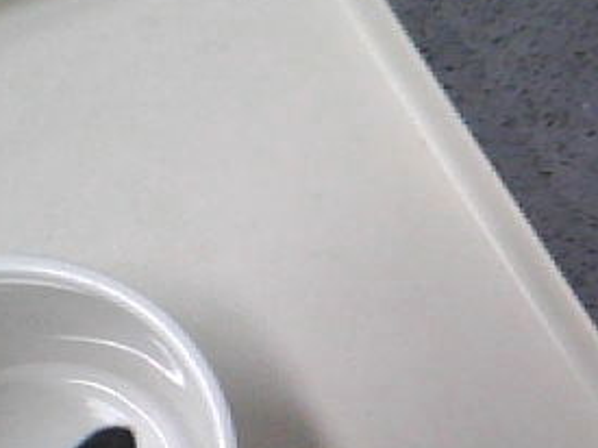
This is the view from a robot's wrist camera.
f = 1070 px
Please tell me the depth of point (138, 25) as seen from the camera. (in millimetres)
I'd estimate 350 mm.
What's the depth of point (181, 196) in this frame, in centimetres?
Point (181, 196) sits about 33.2 cm away.
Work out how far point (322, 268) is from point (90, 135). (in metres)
That's roughly 0.082 m.
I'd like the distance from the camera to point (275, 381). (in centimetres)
It's roughly 31.7 cm from the lens.
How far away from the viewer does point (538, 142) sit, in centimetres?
35.3 cm from the camera.
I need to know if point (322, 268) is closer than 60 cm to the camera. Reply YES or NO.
YES
